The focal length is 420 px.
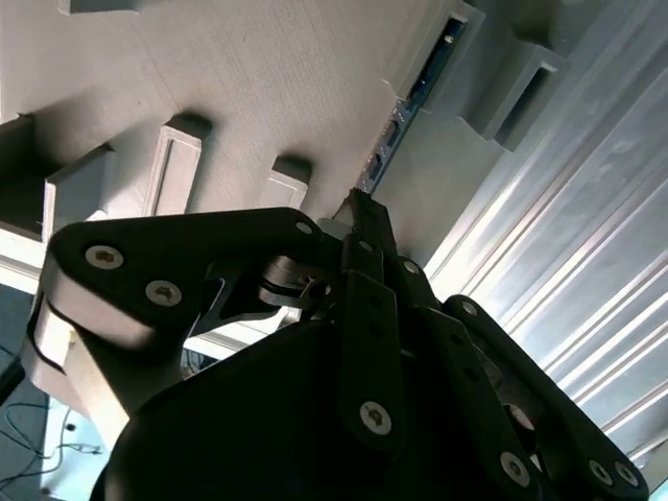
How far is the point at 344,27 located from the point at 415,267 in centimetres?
9.5

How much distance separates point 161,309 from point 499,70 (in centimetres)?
15.1

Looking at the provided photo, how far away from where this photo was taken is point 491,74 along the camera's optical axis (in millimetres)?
163

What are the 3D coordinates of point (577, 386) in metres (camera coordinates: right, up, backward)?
(0.160, -0.091, -0.268)

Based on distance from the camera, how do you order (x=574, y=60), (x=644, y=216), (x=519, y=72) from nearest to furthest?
(x=519, y=72)
(x=574, y=60)
(x=644, y=216)

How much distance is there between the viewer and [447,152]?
0.181 m

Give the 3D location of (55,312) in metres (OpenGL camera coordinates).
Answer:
(-0.050, -0.012, -0.074)

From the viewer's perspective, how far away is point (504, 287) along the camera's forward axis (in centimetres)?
22.6

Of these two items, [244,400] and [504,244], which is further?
[504,244]

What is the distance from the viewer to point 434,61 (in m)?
0.140

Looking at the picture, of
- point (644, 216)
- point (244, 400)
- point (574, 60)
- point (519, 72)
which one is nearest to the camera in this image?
point (244, 400)

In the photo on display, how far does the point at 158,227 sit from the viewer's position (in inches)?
3.61

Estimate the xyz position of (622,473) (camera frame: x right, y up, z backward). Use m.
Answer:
(0.059, -0.046, -0.084)

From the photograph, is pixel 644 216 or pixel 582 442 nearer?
pixel 582 442

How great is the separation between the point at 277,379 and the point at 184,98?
0.140 m

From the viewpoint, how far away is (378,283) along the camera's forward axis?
0.105m

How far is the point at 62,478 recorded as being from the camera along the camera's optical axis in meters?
1.730

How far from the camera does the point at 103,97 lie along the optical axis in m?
0.172

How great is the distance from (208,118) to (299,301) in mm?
103

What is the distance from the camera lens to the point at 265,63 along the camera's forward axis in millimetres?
163

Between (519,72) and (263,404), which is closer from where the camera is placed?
(263,404)

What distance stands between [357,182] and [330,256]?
0.074 m

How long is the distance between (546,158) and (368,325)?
0.145 metres
